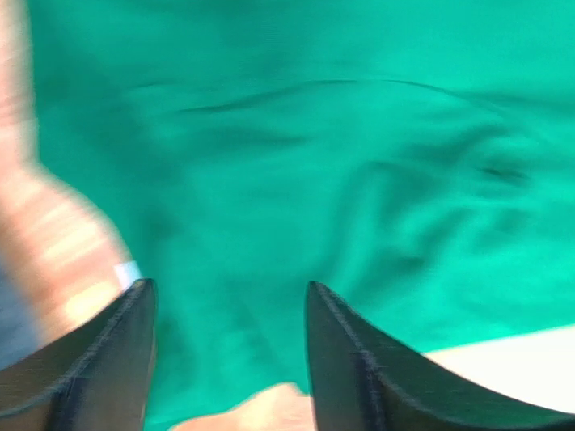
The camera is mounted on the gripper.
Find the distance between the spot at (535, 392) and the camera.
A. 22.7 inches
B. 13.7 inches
B.
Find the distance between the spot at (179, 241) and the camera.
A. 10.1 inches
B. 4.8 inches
A.
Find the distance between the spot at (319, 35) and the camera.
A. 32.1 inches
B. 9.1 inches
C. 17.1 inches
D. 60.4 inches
B.
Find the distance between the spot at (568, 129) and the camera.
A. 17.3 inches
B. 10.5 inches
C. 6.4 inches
B.
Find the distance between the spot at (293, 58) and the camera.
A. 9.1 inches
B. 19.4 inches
A.
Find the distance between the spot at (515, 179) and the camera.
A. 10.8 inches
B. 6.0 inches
A.
